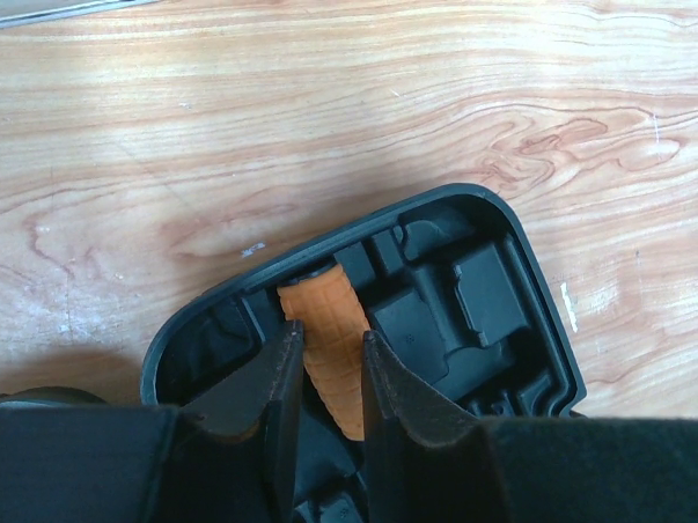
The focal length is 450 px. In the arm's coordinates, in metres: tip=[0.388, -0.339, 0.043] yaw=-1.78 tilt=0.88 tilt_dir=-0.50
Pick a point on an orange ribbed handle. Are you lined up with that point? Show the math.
Orange ribbed handle: pixel (323, 301)
Where the gripper would land if lowered straight down: (332, 337)
Error right in the image ≈ -0.004 m
Error up in the image ≈ 0.013 m
Image right, in the arm's axes = (cos(yaw), sin(yaw)) = (cos(-1.78), sin(-1.78)) = (-0.208, -0.978)
Image up, in the arm's axes = (-sin(yaw), cos(yaw)) = (0.978, -0.208)
Move = error right × image right + error up × image up = -0.004 × (-0.208, -0.978) + 0.013 × (0.978, -0.208) = (0.014, 0.001) m
Goal = tip + move = (0.388, -0.339) + (0.014, 0.001) = (0.402, -0.338) m
Length of the move = √(0.014² + 0.001²) = 0.014 m
Lined up (within 0.02 m)? 0.014 < 0.02, so yes
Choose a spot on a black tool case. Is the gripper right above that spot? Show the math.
Black tool case: pixel (441, 266)
Where the gripper would land if lowered straight down: (332, 337)
Error right in the image ≈ 0.047 m
Error up in the image ≈ 0.024 m
Image right, in the arm's axes = (cos(yaw), sin(yaw)) = (cos(-1.78), sin(-1.78)) = (-0.208, -0.978)
Image up, in the arm's axes = (-sin(yaw), cos(yaw)) = (0.978, -0.208)
Move = error right × image right + error up × image up = 0.047 × (-0.208, -0.978) + 0.024 × (0.978, -0.208) = (0.014, -0.051) m
Goal = tip + move = (0.388, -0.339) + (0.014, -0.051) = (0.402, -0.390) m
Length of the move = √(0.014² + (-0.051)²) = 0.053 m
Lined up (within 0.02 m)? 0.053 ≥ 0.02, so no
